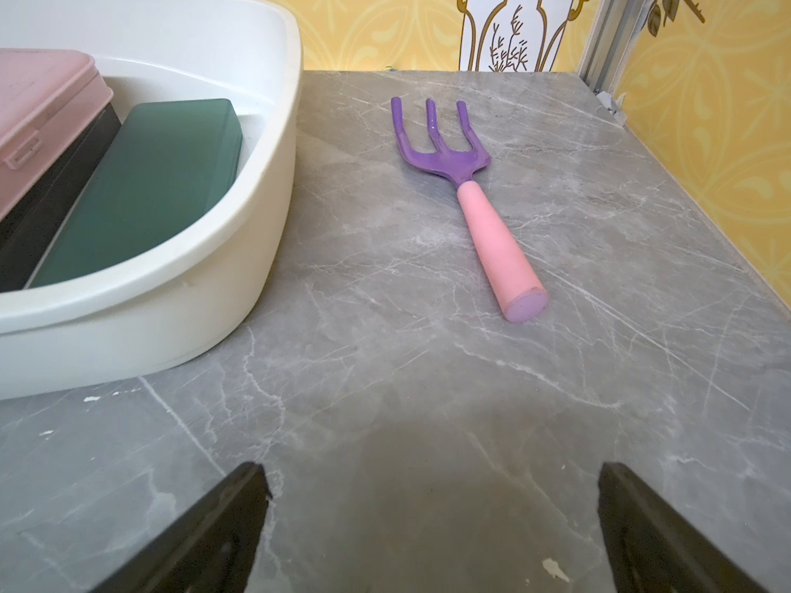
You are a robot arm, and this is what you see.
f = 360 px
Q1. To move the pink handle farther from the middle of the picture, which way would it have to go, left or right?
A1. right

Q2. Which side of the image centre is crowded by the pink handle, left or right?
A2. right

